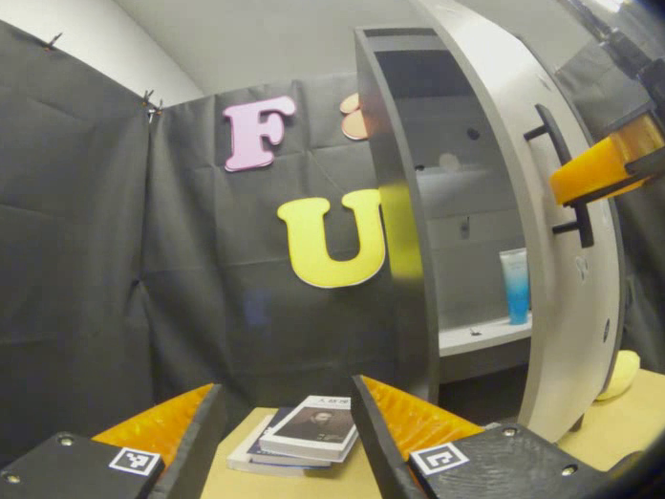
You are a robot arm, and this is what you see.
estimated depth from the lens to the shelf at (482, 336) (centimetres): 42
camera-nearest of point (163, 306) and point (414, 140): point (414, 140)
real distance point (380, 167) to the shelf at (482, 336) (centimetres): 43
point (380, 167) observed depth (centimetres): 63
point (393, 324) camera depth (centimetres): 89
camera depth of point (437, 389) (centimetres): 39
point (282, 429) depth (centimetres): 55
